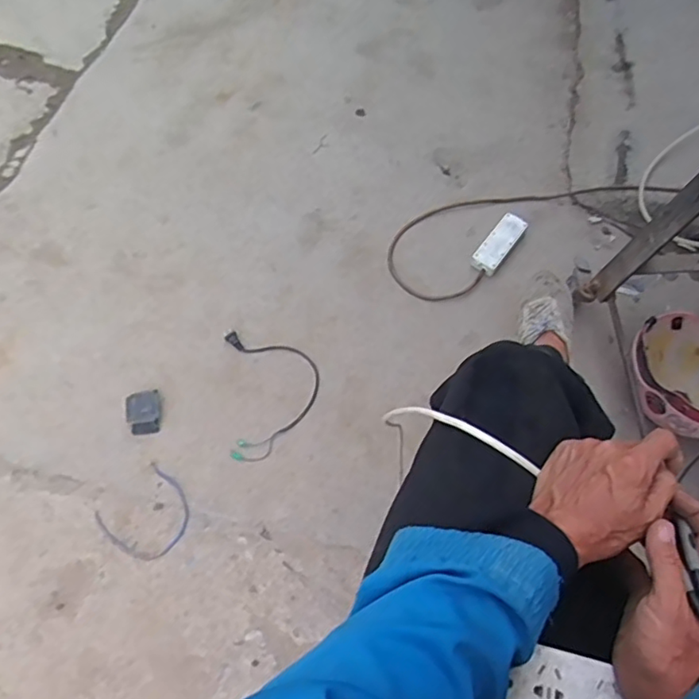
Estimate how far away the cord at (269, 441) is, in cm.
115.7
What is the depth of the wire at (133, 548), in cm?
103.0
